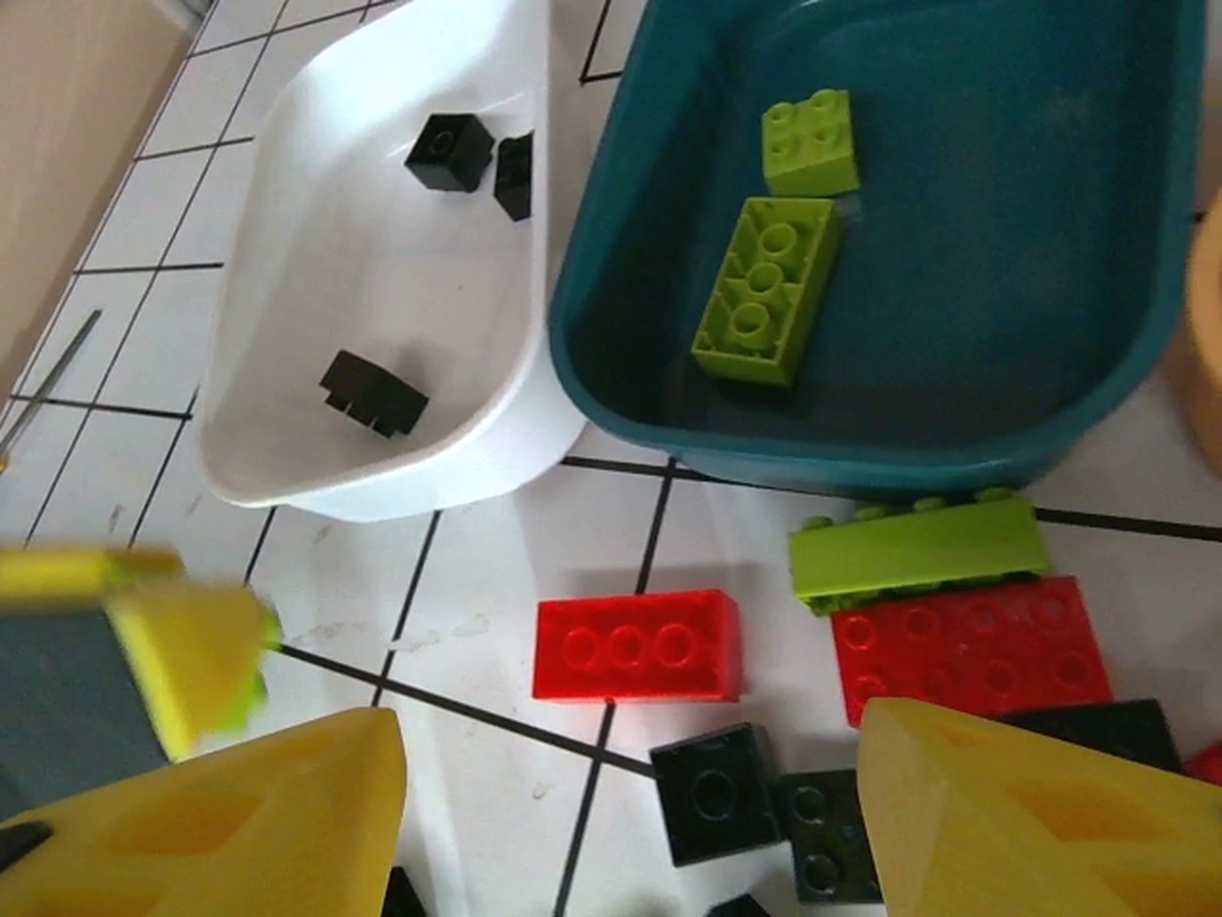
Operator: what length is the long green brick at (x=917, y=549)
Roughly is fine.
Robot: roughly 63 mm
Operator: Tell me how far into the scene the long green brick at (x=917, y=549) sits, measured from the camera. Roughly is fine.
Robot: roughly 199 mm
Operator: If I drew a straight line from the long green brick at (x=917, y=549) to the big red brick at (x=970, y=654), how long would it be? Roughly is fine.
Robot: roughly 30 mm
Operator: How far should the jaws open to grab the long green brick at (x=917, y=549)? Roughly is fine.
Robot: roughly 23 mm
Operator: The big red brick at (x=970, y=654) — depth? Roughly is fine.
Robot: roughly 195 mm
